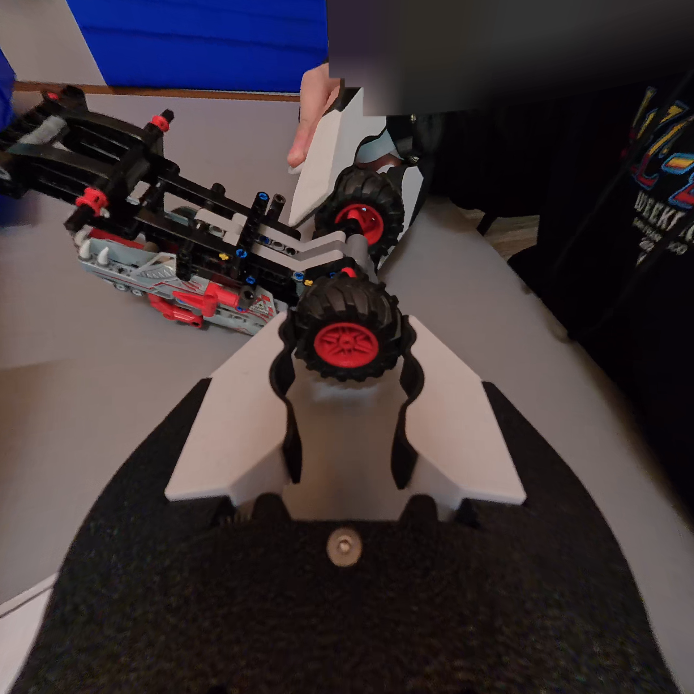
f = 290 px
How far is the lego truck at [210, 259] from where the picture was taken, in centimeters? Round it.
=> 15
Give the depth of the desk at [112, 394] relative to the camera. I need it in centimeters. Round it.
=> 17
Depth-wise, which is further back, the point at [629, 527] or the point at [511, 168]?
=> point at [511, 168]
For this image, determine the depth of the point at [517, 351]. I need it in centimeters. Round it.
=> 25
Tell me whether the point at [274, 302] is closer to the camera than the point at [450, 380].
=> nope
